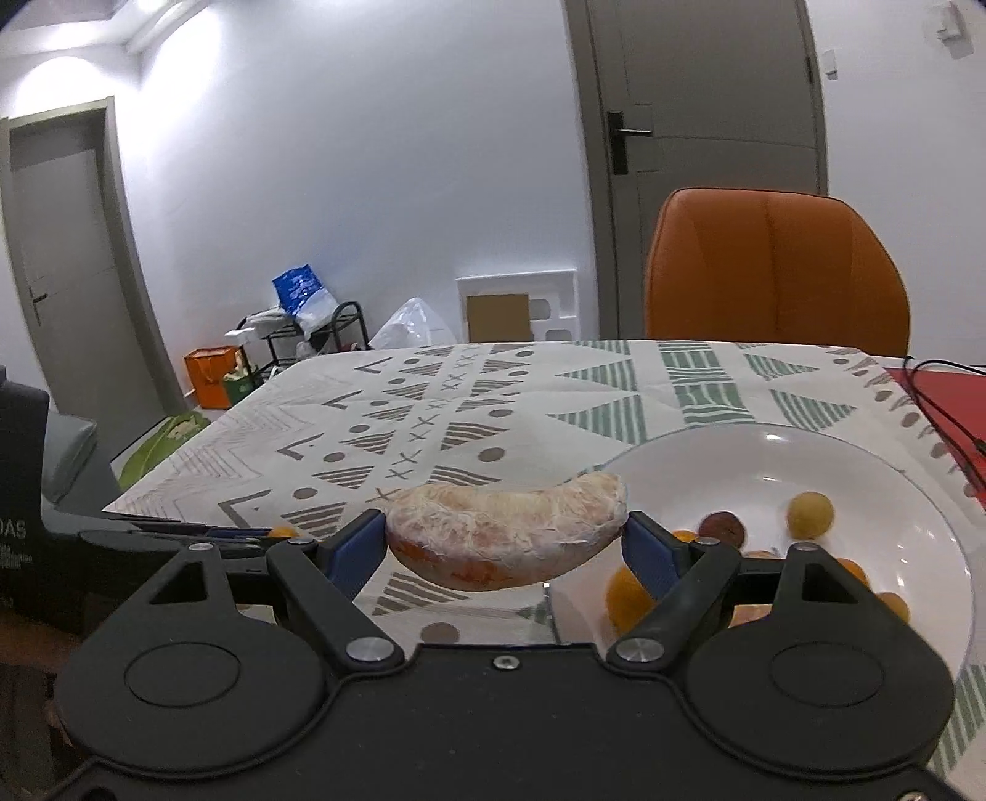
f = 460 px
Q1. What is the Euclidean distance between the peeled segment near x=463, y=538 and the white plate near x=744, y=468? Answer in a sentence.
A1. I'd say 189 mm.

Q2. How long is the peeled segment from one end to the other? Answer in a sentence.
A2. I'd put the peeled segment at 66 mm.

Q3. Is the white plate nearer the camera than the peeled segment, or is it the reverse? Tell me briefly.
A3. The peeled segment, I think.

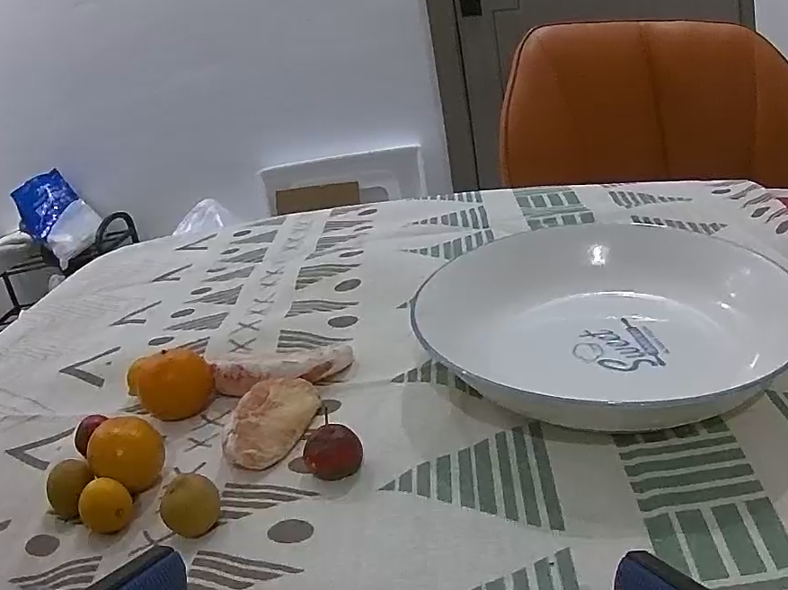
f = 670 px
Q4. What is the Euclidean distance between the white plate near x=614, y=325 and the small yellow fruit near x=105, y=504? Answer in a sentence.
A4. I'd say 280 mm.

Q5. Is the white plate nearer the camera than the small yellow fruit near x=105, y=504, or is it the reverse? Tell me briefly.
A5. The small yellow fruit, I think.

